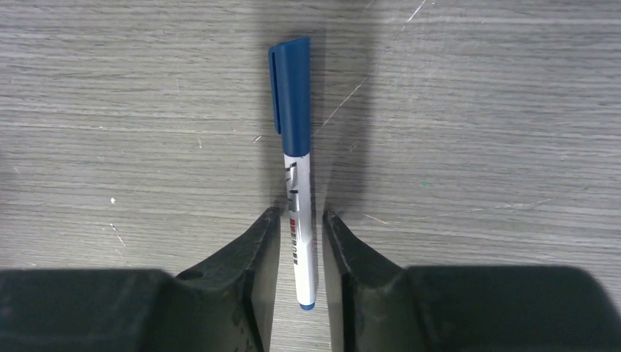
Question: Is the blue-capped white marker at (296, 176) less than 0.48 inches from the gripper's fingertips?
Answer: no

